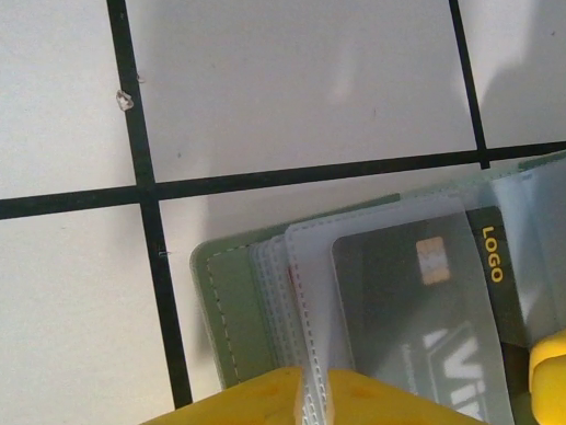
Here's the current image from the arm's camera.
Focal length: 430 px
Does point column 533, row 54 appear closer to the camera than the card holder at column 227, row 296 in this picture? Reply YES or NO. NO
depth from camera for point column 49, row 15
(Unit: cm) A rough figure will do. Estimated at 10 cm.
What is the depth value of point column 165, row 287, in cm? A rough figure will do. Depth: 10 cm.
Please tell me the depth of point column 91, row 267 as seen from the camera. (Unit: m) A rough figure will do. Roughly 0.09 m.
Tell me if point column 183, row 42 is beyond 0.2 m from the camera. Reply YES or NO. NO
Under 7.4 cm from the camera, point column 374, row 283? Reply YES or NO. NO
